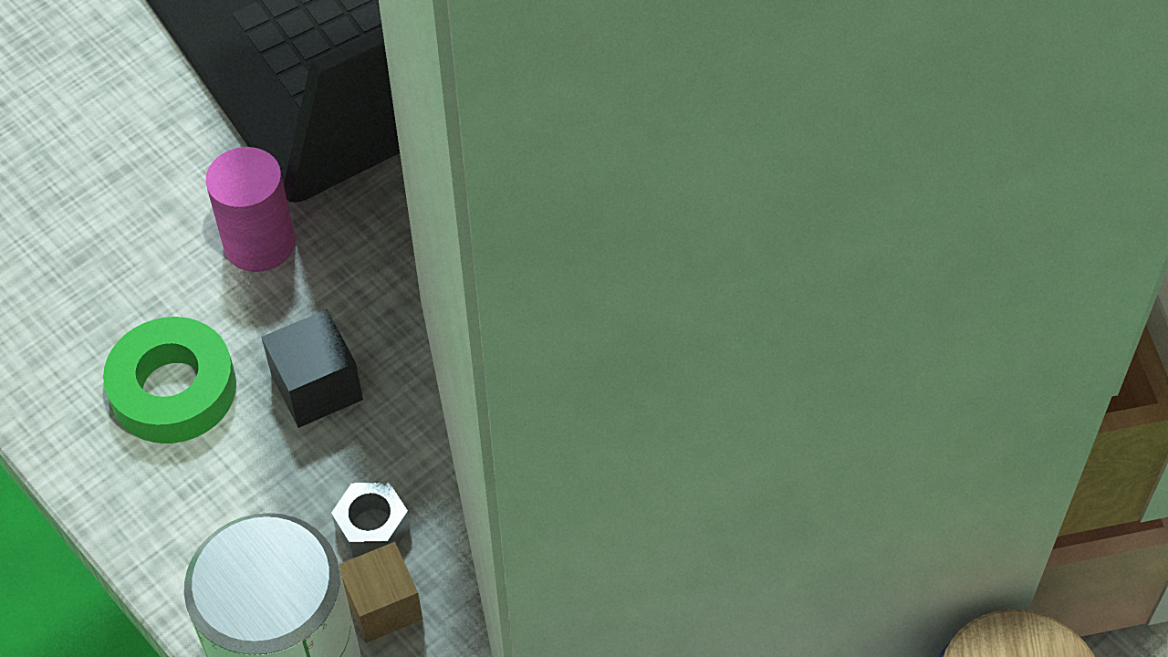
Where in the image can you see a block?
(380, 592)

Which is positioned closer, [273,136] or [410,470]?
[410,470]

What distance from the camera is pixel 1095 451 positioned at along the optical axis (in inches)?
32.15

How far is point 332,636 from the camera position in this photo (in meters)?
0.885

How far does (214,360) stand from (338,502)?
0.106 meters

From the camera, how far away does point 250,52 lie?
1176 millimetres

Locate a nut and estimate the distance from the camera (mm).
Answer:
(367, 501), 1021 mm

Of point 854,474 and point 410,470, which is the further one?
point 410,470

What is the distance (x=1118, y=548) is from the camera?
90.6 centimetres

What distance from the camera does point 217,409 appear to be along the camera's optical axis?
1.049 metres

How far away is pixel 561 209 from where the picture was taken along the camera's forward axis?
584mm

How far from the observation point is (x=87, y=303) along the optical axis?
43.24 inches

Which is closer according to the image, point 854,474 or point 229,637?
point 854,474

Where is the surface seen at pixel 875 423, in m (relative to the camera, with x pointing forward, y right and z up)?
(0.729, 0.103, -0.034)

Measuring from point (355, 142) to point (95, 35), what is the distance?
21.7 centimetres

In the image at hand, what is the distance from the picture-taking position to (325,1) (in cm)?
119.5

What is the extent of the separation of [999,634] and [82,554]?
44.9 centimetres

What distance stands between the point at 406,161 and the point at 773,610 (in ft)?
0.839

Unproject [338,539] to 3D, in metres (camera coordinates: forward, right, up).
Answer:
(1.020, -0.121, -0.104)
